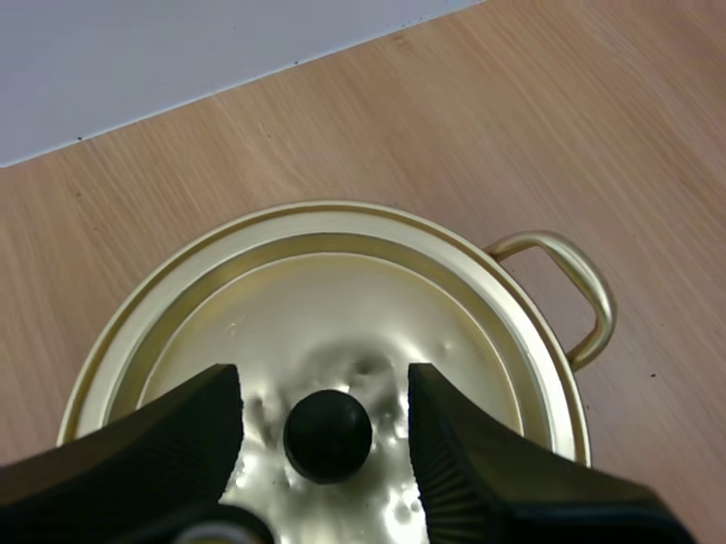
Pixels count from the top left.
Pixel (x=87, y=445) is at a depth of 7.3cm.
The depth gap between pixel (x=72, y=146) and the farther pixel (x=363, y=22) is 4.3cm.
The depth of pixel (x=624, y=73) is 30.6cm.
